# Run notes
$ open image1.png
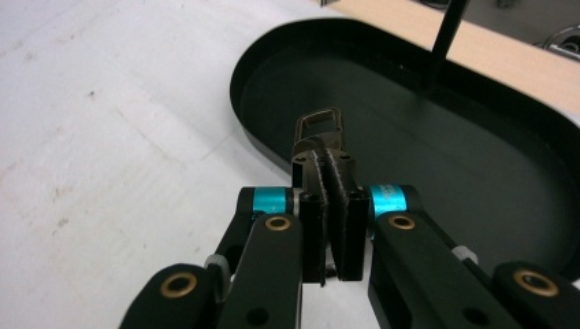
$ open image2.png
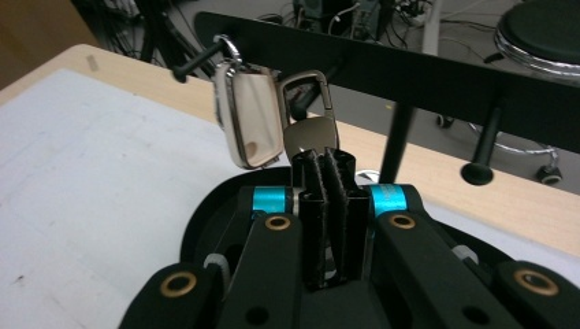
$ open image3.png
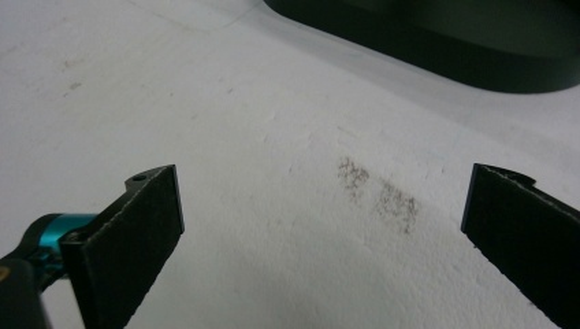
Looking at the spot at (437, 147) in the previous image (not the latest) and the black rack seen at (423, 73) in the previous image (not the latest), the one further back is the spot at (437, 147) in the previous image (not the latest).
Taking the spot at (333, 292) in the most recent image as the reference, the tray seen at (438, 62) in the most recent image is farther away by 0.063 meters.
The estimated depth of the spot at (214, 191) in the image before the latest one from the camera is 0.285 meters.
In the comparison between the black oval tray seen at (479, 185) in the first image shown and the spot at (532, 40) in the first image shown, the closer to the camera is the black oval tray seen at (479, 185) in the first image shown.
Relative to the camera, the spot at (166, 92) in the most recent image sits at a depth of 0.218 meters.
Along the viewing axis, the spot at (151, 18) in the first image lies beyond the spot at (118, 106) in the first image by 0.063 meters.
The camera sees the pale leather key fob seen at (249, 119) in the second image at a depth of 0.185 meters.
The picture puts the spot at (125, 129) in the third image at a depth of 0.202 meters.
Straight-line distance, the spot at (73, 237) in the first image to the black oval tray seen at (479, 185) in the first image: 0.326 meters.
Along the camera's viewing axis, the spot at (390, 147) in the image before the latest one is 0.176 meters out.
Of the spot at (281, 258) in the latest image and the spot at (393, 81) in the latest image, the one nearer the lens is the spot at (281, 258) in the latest image.
